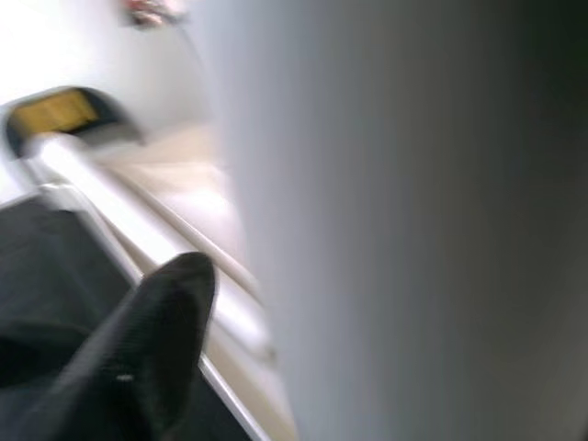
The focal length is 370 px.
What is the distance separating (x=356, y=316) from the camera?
75 millimetres

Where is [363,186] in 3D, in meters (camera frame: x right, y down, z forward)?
(0.013, -0.006, 0.069)

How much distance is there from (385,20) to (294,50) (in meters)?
0.03

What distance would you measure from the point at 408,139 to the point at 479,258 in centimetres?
2.3

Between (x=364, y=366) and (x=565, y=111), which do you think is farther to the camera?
(x=364, y=366)

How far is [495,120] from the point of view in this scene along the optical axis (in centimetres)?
5.8

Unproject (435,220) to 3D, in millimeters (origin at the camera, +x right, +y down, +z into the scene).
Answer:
(24, 0, 64)

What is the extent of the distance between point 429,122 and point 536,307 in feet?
0.12

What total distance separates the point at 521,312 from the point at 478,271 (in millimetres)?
11

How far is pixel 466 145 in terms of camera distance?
6.0cm

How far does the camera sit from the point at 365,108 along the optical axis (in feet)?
0.22

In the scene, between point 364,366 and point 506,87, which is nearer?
point 506,87

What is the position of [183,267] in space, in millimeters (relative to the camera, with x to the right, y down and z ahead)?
(-26, 12, 88)

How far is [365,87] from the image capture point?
0.219 feet

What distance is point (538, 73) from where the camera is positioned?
66 mm

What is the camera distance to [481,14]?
0.07 metres

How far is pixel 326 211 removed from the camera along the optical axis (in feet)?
0.27

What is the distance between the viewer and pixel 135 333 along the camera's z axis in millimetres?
63

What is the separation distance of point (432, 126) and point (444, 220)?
0.02m
